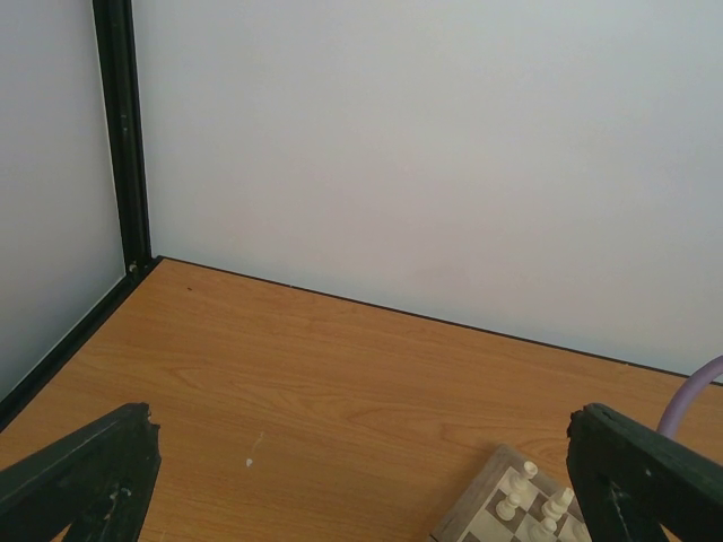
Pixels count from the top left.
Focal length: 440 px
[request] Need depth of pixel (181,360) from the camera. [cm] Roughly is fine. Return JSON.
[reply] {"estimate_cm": 51}
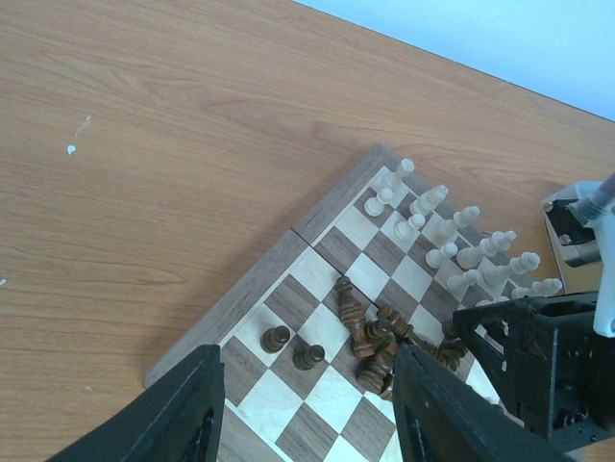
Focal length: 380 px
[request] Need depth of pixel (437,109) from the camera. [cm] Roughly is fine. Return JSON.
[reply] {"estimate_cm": 47}
